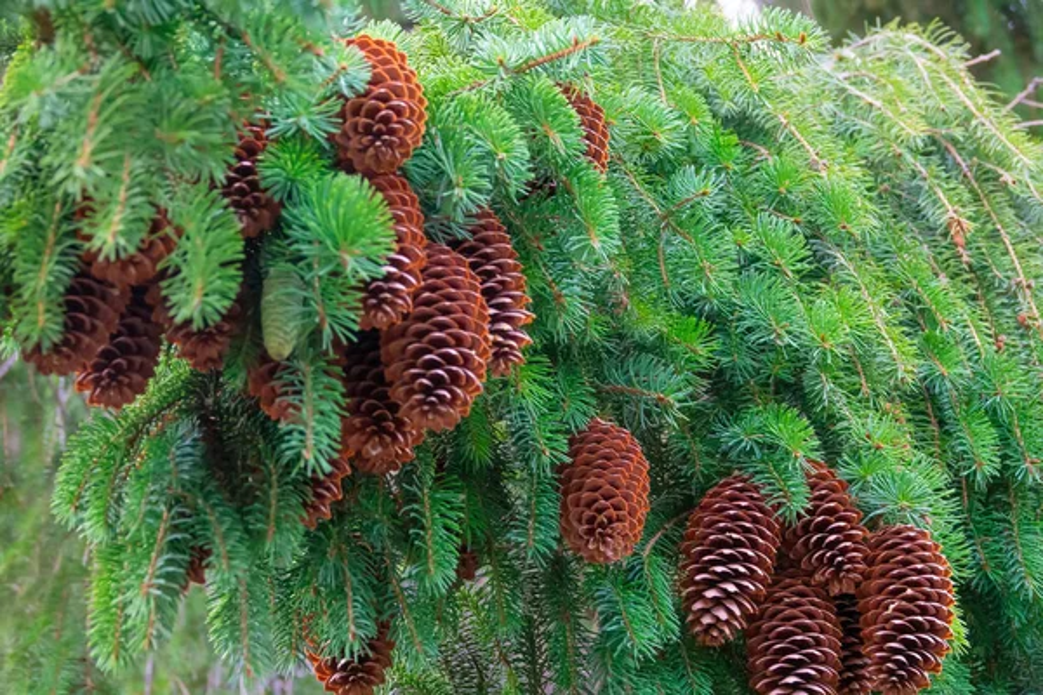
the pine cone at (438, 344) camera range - 92.3 cm
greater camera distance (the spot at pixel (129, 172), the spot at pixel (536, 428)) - the spot at pixel (536, 428)
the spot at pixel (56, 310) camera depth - 86.4 cm
